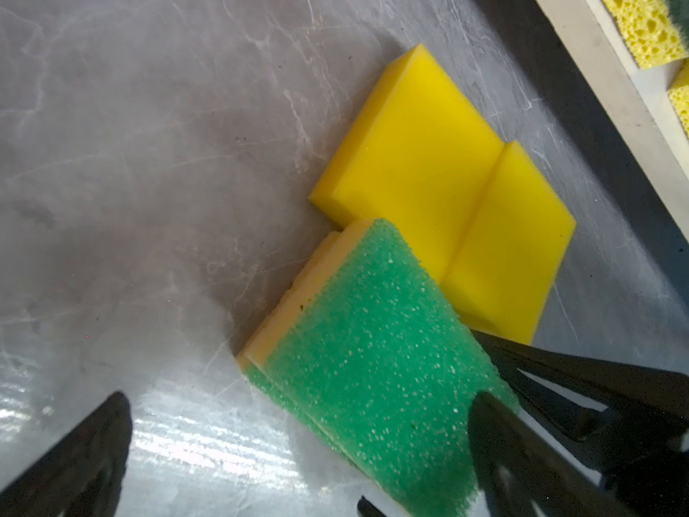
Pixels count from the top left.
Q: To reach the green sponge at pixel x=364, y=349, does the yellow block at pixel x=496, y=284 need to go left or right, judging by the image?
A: left
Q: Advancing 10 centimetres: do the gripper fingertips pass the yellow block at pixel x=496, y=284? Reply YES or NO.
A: YES
